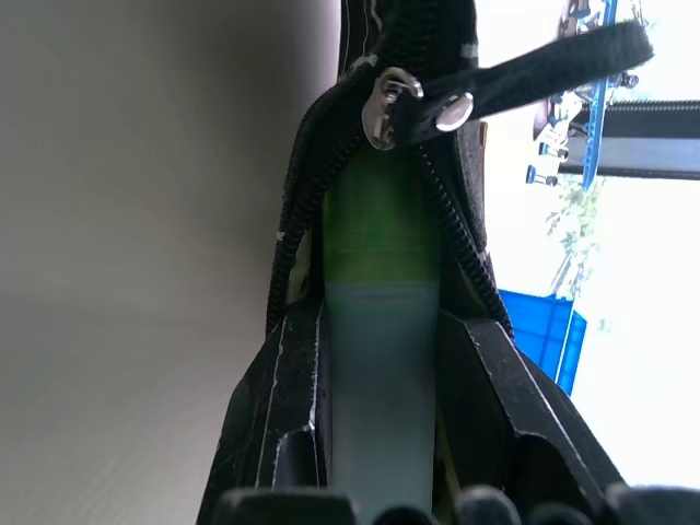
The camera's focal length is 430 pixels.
### What is the distance between the camera and the spot at pixel (306,190) in meters? Return JSON.
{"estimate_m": 0.077}

### farther from camera: the spot at pixel (446,265) or the spot at pixel (478,103)? Return JSON.
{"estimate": "spot at pixel (446,265)"}

### Guess how far the spot at pixel (451,349) is from the lens. [meters] Return JSON.
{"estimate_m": 0.079}

### What's the distance to the spot at pixel (389,400) from the camera position in meters? Return JSON.
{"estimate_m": 0.085}

### Tell me how far into the scene the spot at pixel (383,152) sits, measured from the camera. [meters] Return JSON.
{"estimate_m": 0.076}

### Please report the distance between the lens and the spot at pixel (364,96). [meters] Return JSON.
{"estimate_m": 0.069}

### what's the real distance the spot at pixel (389,400) to the spot at pixel (364,96)
[meters] Return JSON.
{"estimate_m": 0.056}

